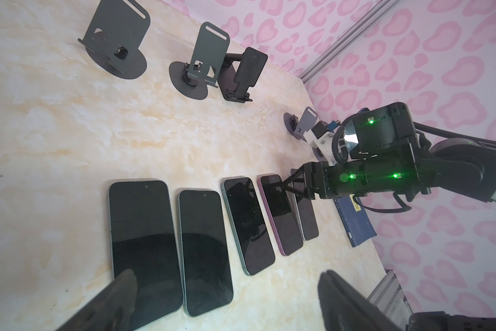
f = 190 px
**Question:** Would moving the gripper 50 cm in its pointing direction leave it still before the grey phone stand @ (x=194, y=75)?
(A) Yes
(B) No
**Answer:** (B)

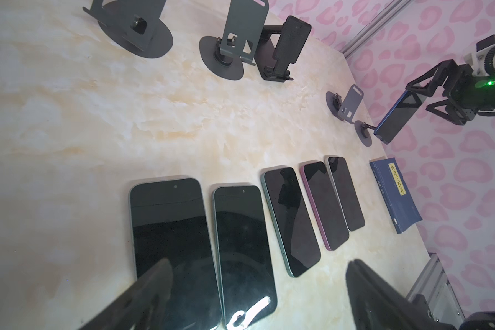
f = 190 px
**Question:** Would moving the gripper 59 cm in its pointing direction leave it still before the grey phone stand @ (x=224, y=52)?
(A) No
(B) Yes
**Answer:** (A)

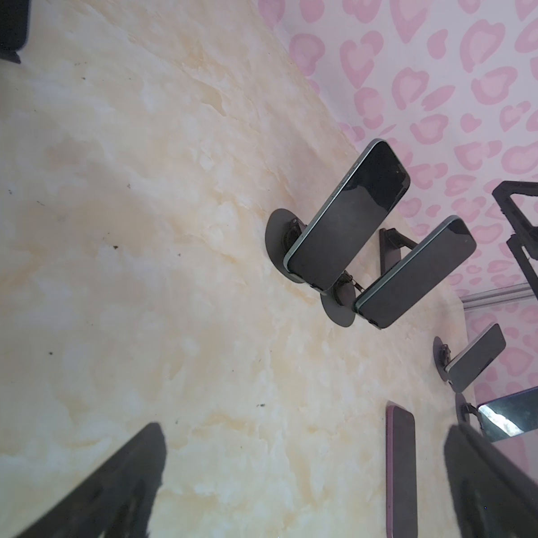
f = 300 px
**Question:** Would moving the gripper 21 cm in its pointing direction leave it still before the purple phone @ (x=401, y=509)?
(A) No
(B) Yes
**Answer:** (A)

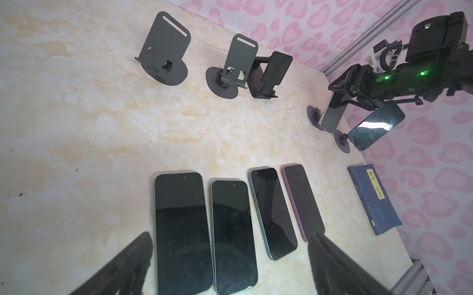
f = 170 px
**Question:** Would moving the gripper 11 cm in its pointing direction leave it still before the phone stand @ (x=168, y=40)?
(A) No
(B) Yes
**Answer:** (B)

